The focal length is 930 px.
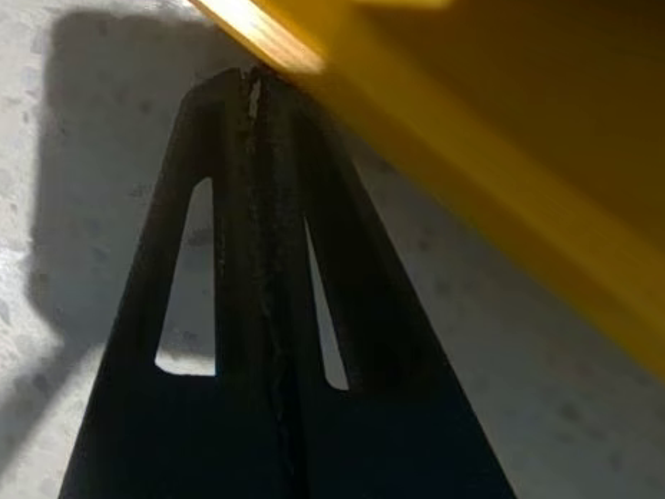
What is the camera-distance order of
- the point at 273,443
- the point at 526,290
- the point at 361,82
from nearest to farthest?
1. the point at 273,443
2. the point at 361,82
3. the point at 526,290

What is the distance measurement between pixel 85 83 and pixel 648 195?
78 millimetres

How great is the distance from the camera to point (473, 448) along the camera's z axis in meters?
0.085

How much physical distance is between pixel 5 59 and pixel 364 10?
0.169 ft

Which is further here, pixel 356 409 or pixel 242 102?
pixel 242 102

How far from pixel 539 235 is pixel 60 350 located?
75mm

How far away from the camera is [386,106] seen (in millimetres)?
111

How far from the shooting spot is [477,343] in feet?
0.487

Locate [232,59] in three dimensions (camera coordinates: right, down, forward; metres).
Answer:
(-0.015, -0.027, 0.130)

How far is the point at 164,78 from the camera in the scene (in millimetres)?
130

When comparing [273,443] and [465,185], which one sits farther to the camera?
[465,185]

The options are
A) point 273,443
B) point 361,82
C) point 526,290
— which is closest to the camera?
point 273,443

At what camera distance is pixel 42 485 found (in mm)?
154

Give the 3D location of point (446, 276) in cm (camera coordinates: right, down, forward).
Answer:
(1.6, 0.4, 14.4)

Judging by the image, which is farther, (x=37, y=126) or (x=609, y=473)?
(x=609, y=473)

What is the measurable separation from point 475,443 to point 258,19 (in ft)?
0.172

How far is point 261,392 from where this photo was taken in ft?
0.280

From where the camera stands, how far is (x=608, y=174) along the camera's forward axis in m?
0.129

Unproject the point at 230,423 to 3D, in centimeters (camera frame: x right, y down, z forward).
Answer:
(-0.9, 1.5, 8.2)

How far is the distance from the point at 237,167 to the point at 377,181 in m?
0.034

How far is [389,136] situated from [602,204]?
34mm

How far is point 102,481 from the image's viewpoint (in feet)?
0.246

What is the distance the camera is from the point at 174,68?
12.9 centimetres
